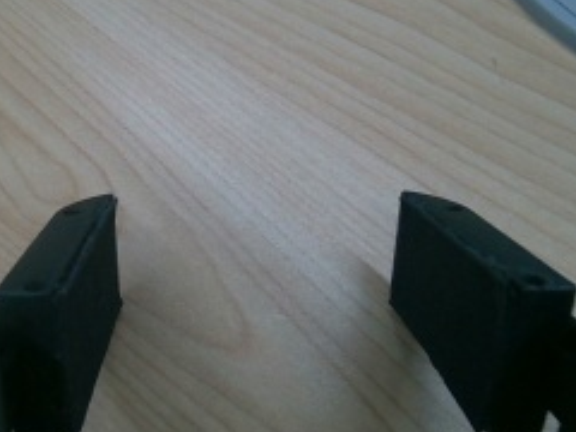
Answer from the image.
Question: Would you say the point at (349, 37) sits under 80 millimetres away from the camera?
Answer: no

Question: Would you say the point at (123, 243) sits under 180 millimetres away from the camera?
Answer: yes

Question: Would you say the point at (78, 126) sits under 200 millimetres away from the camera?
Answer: yes

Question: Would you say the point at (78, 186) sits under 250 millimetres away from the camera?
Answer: yes

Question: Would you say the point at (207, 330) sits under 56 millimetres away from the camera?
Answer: no

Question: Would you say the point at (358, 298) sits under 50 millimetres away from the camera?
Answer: no

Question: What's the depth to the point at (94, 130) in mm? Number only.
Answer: 122

